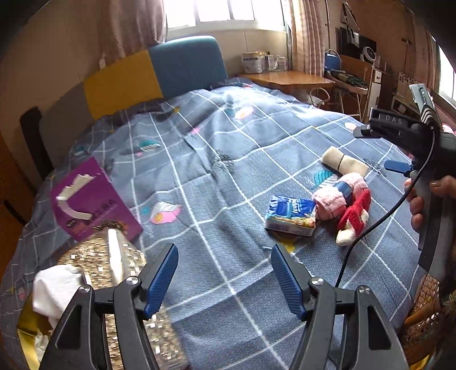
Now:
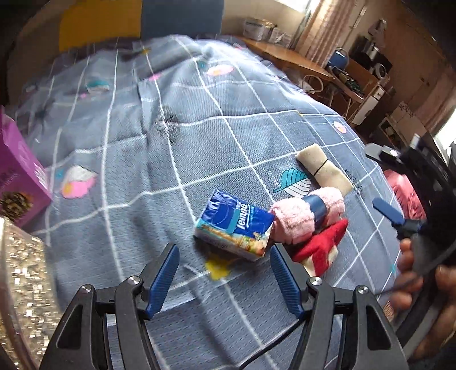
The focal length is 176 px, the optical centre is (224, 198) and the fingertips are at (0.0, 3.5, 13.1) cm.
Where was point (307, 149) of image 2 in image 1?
[326, 152]
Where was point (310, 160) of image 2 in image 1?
[331, 159]
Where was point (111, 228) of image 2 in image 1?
[203, 236]
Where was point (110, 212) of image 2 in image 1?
[200, 226]
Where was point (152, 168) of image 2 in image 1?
[224, 192]
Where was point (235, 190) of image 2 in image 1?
[284, 194]
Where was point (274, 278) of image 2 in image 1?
[327, 245]
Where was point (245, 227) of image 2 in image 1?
[298, 212]
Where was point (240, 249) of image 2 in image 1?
[299, 226]
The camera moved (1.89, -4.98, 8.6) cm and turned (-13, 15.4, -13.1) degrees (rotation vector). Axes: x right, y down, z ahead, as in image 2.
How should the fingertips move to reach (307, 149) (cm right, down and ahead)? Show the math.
Same point in image 1: (326, 152)
Lens distortion: too large to triangulate
Depth by eye ~ 26.1 cm
Right of the camera ~ 13.9 cm
Down from the camera ~ -8.3 cm
From the fingertips = (right, down, depth) - fingertips = (13.9, -8.3, 26.1) - (0.0, 3.5, 13.1) = (13.9, -11.8, 13.0) cm
Between the fingers? no
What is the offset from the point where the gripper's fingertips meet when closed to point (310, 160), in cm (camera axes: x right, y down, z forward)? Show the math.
Same point in image 1: (331, 159)
Lens distortion: too large to triangulate
Depth by eye ~ 25.8 cm
Right of the camera ~ 14.2 cm
Down from the camera ~ -6.3 cm
From the fingertips = (right, down, depth) - fingertips = (14.2, -6.3, 25.8) - (0.0, 3.5, 13.1) = (14.2, -9.8, 12.7) cm
Between the fingers? no
